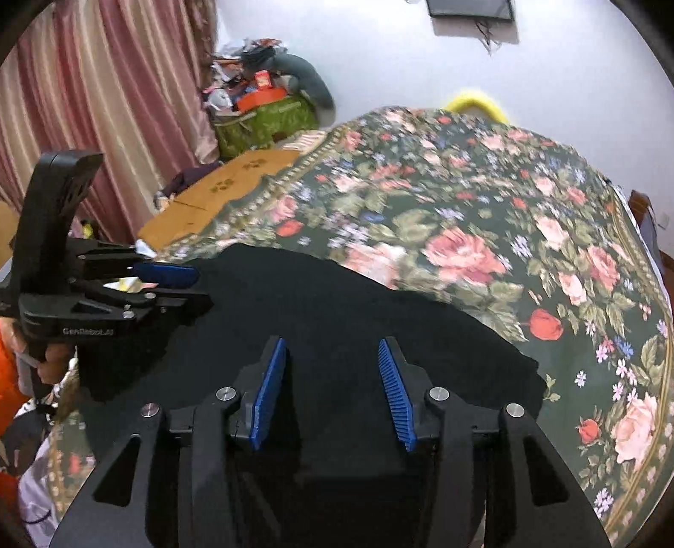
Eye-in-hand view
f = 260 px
### So how far is the surface at column 403, row 90 from the surface at column 246, row 101 (cm)? Use a full sentence.
A straight line from the surface at column 403, row 90 to the surface at column 246, row 101 would be 86.6 cm long.

### Say the depth of the surface at column 458, row 195. Give it in cm. Use a full sentence.
The surface at column 458, row 195 sits 24.8 cm from the camera.

### In this picture, how far from the camera is the surface at column 403, row 90 (cm)? Use a full sentence.
The scene depth at the surface at column 403, row 90 is 113.2 cm.

### In the actual world, the surface at column 377, row 364 is how far from the surface at column 458, row 195 (cm)? Use a full sentence.
The surface at column 458, row 195 lies at a distance from the surface at column 377, row 364 of about 20.9 cm.

### Are the camera and the surface at column 274, row 374 separated by more than 20 cm? Answer yes or no.
no

